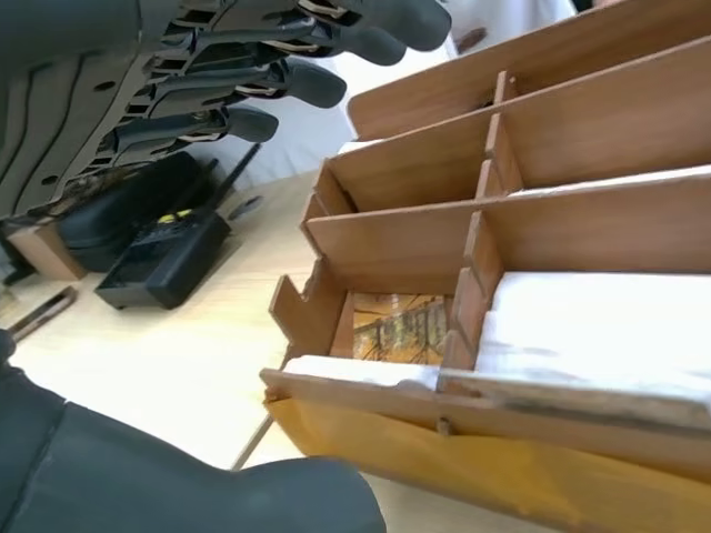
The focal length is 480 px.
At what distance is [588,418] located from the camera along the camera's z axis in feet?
0.432

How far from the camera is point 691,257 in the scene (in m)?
0.164

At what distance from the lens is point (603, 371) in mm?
151

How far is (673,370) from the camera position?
0.142 m

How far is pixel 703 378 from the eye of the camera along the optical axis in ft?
0.450

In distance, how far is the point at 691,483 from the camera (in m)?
0.124
